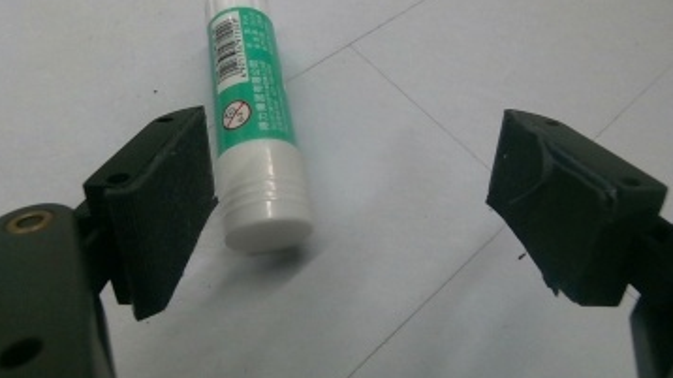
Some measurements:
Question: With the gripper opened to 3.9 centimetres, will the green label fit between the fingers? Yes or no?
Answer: Yes.

